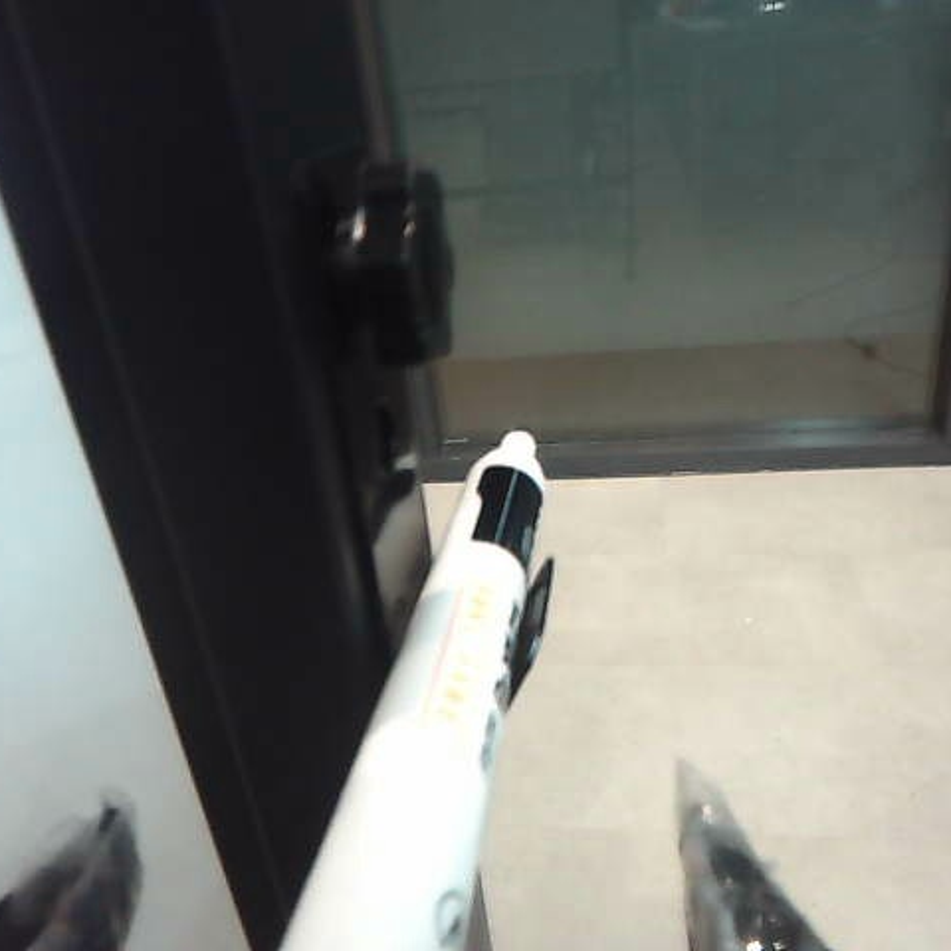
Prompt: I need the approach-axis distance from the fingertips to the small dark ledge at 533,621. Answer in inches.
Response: 1.3 inches

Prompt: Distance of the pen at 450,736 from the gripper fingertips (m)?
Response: 0.010 meters

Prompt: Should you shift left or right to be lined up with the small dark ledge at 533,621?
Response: right

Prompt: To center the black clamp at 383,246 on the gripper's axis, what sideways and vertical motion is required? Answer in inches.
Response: left: 0.1 inches, then up: 2.1 inches

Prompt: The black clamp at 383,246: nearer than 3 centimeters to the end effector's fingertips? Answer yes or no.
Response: no

